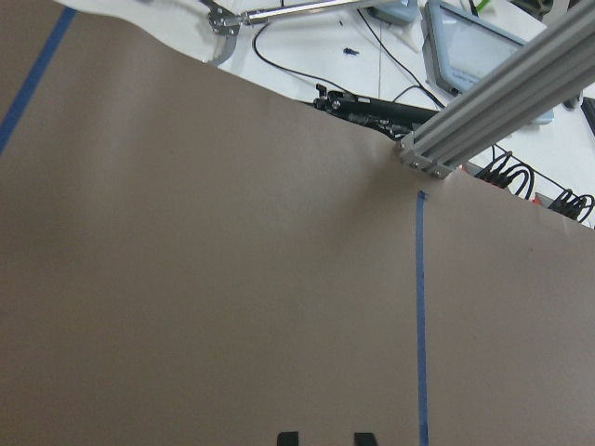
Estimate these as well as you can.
| camera depth of the spot at column 175, row 109 | 15.8 inches |
| closer: the spot at column 157, row 226 or the spot at column 579, row 399 | the spot at column 157, row 226 |
| extra camera distance the spot at column 587, row 369 compared to the spot at column 171, row 206 | 6.3 inches |
| distance from camera to the spot at column 508, row 372 | 18.3 inches |
| camera depth of the spot at column 297, row 271 | 15.6 inches |
